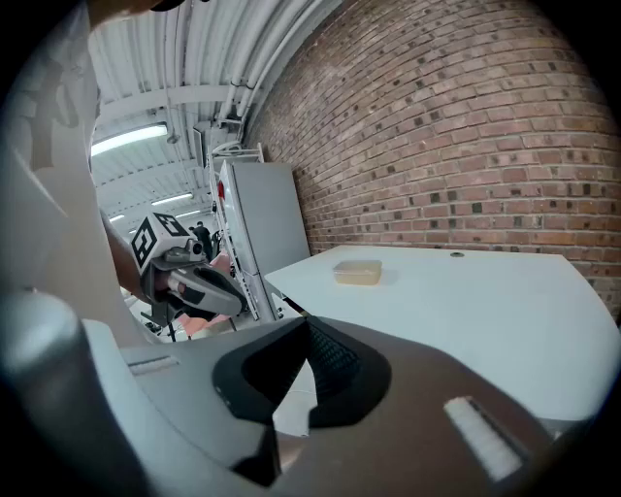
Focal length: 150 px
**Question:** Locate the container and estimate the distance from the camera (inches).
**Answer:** (358, 274), 17.5 inches

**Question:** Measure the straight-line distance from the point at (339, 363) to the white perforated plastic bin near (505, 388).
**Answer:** No white perforated plastic bin in view, so I can't say.

